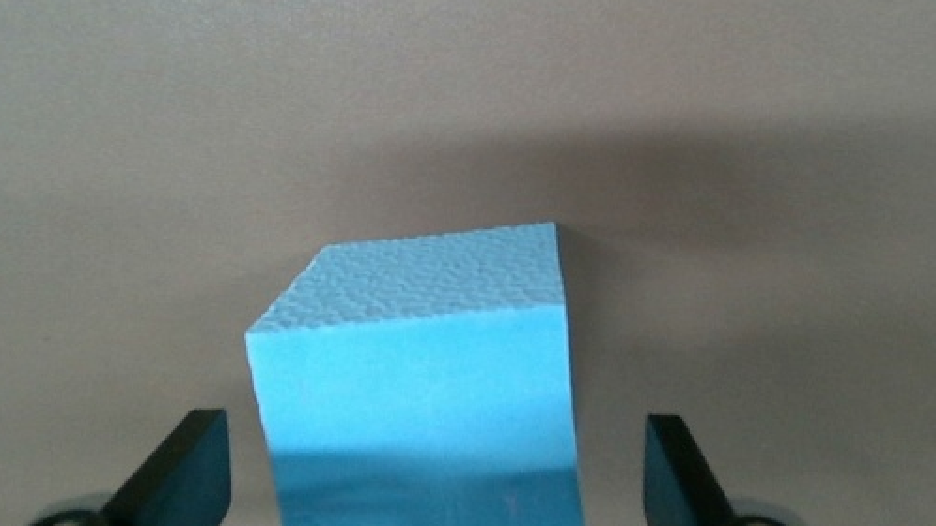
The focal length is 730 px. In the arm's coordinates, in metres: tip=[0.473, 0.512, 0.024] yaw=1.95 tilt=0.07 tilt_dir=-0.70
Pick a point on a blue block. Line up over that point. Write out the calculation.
Blue block: pixel (421, 466)
Spot straight below the gripper: (443, 430)
Offset right in the image ≈ 0.000 m
Offset up in the image ≈ 0.012 m (measured in the arm's xy plane; from this camera angle, the point appears below the landing spot)
Image right, in the arm's axes = (cos(yaw), sin(yaw)) = (cos(1.95), sin(1.95)) = (-0.370, 0.929)
Image up, in the arm's axes = (-sin(yaw), cos(yaw)) = (-0.929, -0.370)
Move = offset right × image right + offset up × image up = 0.000 × (-0.370, 0.929) + 0.012 × (-0.929, -0.370) = (-0.011, -0.004) m
New position = tip + move = (0.473, 0.512) + (-0.011, -0.004) = (0.462, 0.508) m
Distance to move = √((-0.011)² + (-0.004)²) = 0.012 m
Lined up before moving (within 0.02 m)? 0.012 < 0.02, so yes
